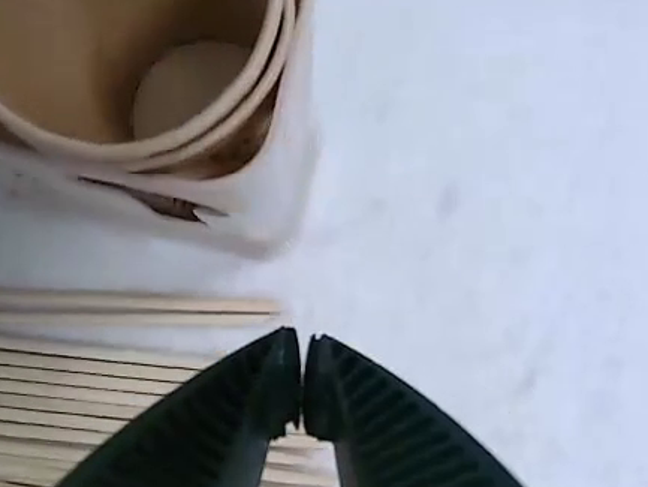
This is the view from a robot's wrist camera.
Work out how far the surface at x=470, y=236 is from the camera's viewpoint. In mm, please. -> 301 millimeters.
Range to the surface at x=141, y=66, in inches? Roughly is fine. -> 11 inches.
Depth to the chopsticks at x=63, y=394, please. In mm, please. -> 295 millimeters.
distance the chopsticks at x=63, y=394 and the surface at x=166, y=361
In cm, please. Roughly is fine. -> 5 centimeters.
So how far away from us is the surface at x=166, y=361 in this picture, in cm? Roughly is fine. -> 30 centimeters.
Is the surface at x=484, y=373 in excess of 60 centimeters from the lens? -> No.
